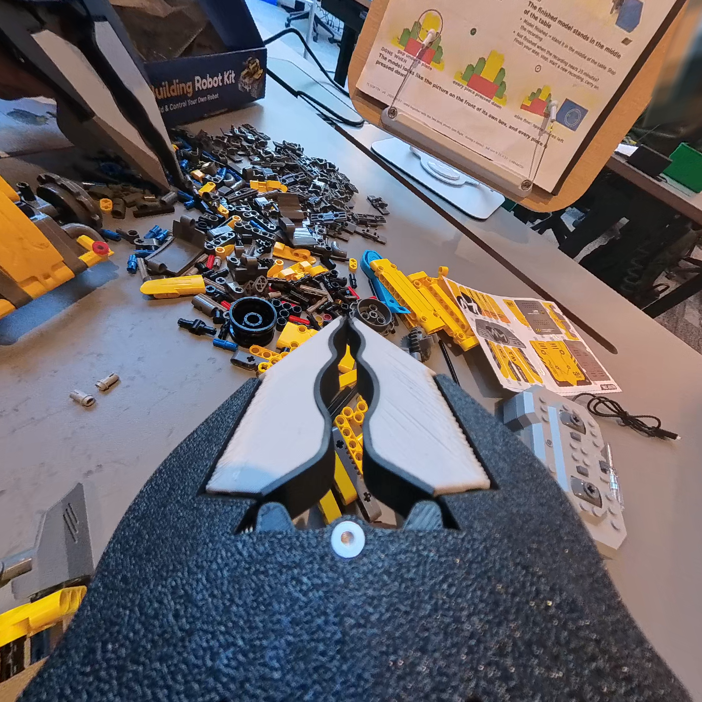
Work out how far the surface at 90,426 is from the camera's viewpoint. The depth is 14.9 cm.
what depth is the surface at 246,172 at 30.5 cm, roughly.
depth of the surface at 384,57 I'd say 36.0 cm.
What's the front-to-back distance from the surface at 665,573 to the surface at 58,149, relative to the camera? The surface at 58,149 sits 5.2 cm further back.
If you measured straight from the surface at 384,57 to the surface at 246,172 with a ruler, what would you get? 23.5 cm or so.
